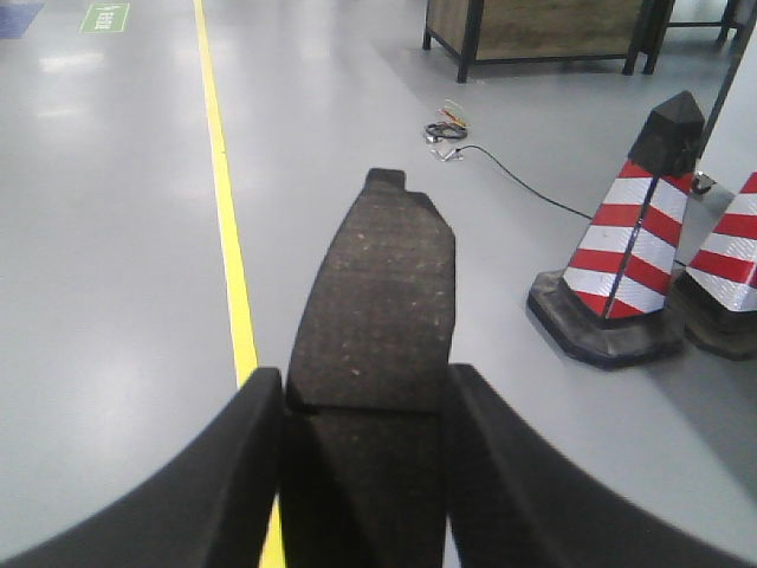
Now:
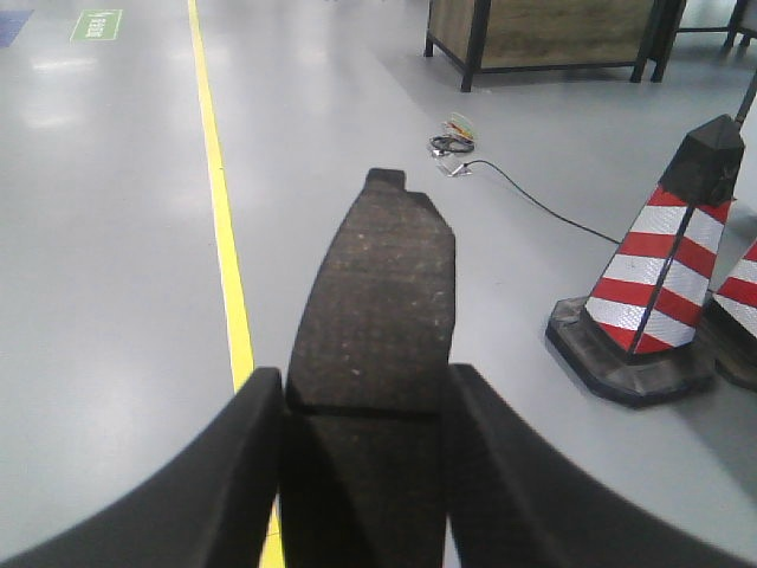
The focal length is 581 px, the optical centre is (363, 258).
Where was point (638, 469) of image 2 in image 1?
[606, 422]
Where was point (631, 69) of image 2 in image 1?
[623, 61]
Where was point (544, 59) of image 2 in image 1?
[538, 51]
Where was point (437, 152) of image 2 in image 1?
[431, 138]
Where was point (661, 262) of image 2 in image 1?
[630, 230]
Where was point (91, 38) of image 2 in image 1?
[100, 30]
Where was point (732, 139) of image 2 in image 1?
[692, 113]
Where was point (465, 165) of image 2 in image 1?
[457, 150]
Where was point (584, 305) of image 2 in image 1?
[562, 276]
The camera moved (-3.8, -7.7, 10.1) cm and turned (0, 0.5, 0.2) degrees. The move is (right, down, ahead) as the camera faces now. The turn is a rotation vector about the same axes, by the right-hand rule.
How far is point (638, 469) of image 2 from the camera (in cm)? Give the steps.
In image 1: (606, 422)
Lens distortion: small
Without the rotation = (606, 422) rotated by (0, -0.5, -0.2) degrees = (601, 421)
Disparity in y = 421 − 469 = -48 px
Pixels from centre = 421 − 258 = 163 px
Depth = (focal length × move down − pixels from centre × move ahead) / disparity = (581 × (-7.7) − 163 × 10.1) / (-48) = (-4473.7 − 1646.3) / (-48) = -6120 / (-48) = 127.5 cm
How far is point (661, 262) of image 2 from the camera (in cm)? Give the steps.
In image 1: (630, 230)
Lens distortion: small
Without the rotation = (630, 230) rotated by (0, -0.5, -0.2) degrees = (624, 229)
Disparity in x = 624 − 661 = -37 px
Pixels from centre = 624 − 363 = 261 px
Depth = (focal length × move right − pixels from centre × move ahead) / disparity = (581 × (-3.8) − 261 × 10.1) / (-37) = (-2207.8 − 2636.1) / (-37) = -4843.9 / (-37) = 130.9 cm
